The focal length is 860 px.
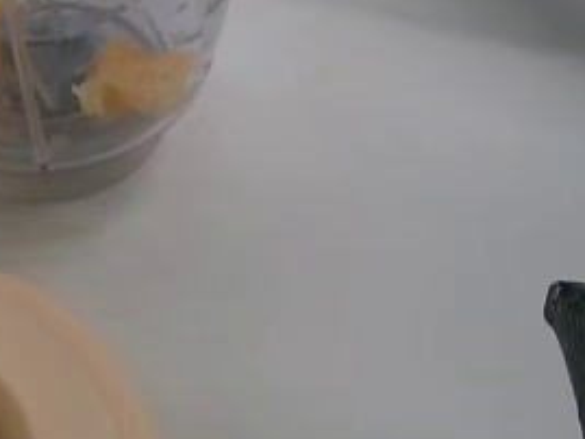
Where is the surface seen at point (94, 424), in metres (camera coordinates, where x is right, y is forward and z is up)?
(-0.044, 0.188, -0.046)

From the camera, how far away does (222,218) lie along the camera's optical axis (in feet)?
0.813

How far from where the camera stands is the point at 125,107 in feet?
0.726

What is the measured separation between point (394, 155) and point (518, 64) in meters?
0.066

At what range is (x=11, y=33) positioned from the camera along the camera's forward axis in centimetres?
18.6

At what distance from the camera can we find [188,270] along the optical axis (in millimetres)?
235

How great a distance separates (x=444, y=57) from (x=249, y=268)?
0.113 metres

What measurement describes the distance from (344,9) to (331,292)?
0.393 ft

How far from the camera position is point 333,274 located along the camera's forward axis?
24.0 cm

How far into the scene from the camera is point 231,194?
0.253 m

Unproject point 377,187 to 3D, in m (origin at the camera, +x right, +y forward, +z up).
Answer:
(0.024, 0.261, 0.009)

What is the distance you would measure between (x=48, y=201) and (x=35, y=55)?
59mm

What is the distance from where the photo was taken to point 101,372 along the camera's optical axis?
0.210 m

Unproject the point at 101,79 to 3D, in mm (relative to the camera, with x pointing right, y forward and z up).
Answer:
(-47, 208, 34)

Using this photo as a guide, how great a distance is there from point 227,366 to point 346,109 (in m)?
0.102

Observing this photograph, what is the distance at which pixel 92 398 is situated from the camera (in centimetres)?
19.3

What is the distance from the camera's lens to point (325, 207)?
254 mm
